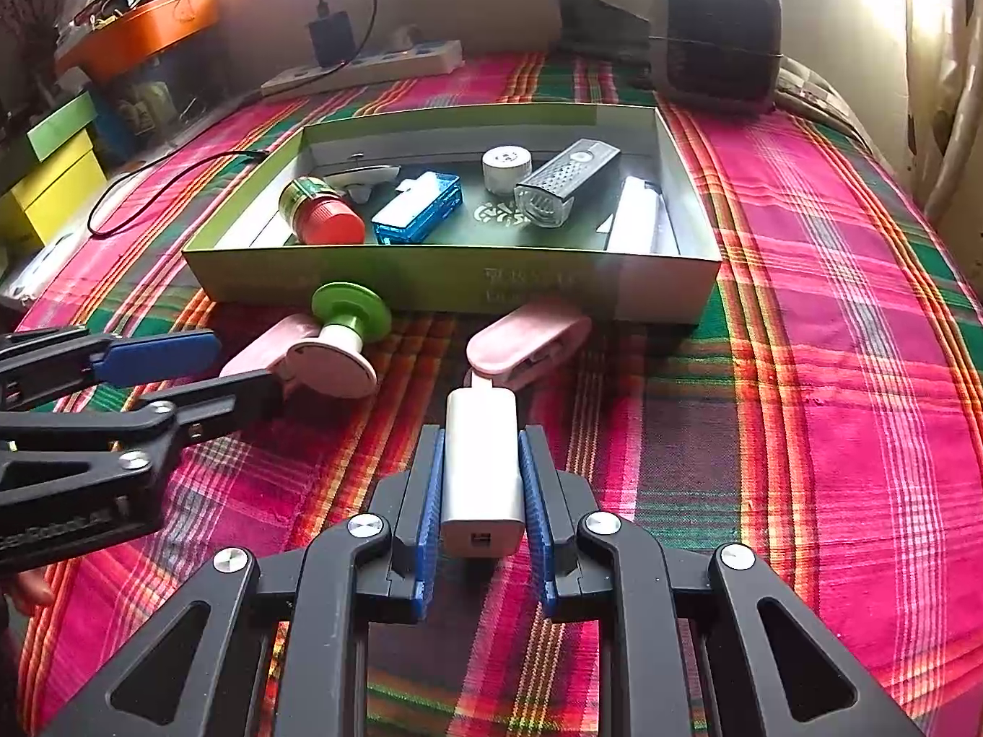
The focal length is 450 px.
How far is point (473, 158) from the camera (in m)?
0.270
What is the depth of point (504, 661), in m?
0.097
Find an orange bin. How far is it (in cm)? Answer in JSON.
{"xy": [169, 27], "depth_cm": 38.9}
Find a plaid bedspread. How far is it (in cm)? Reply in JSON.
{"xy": [839, 418], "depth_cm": 12.6}
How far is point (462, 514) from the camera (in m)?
0.095
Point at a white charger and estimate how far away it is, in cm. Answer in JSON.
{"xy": [481, 506], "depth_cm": 9.6}
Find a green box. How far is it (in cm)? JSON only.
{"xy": [241, 258], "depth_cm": 17.8}
